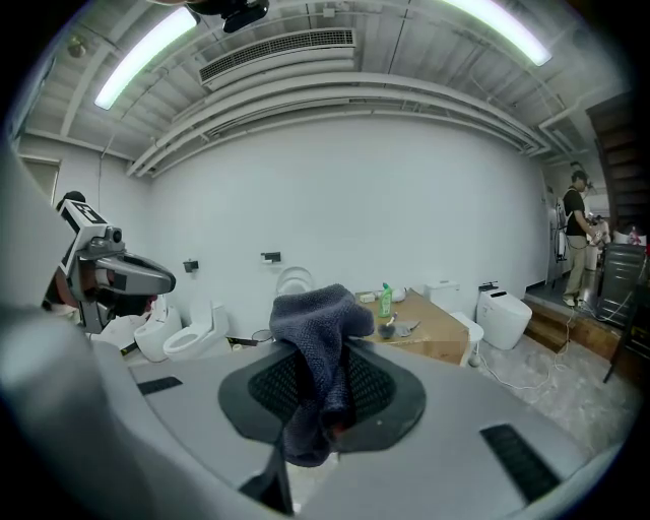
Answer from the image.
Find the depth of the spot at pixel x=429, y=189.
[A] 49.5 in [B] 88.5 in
[A] 49.5 in

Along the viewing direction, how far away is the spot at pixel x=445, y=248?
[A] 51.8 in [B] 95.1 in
[A] 51.8 in

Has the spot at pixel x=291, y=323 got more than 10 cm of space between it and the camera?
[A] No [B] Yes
[A] No

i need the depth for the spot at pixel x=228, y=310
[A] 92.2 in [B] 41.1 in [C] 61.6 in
[C] 61.6 in

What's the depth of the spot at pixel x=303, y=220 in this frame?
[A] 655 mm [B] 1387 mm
[B] 1387 mm

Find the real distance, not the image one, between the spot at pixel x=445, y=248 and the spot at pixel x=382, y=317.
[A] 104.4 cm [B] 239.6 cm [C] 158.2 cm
[A] 104.4 cm

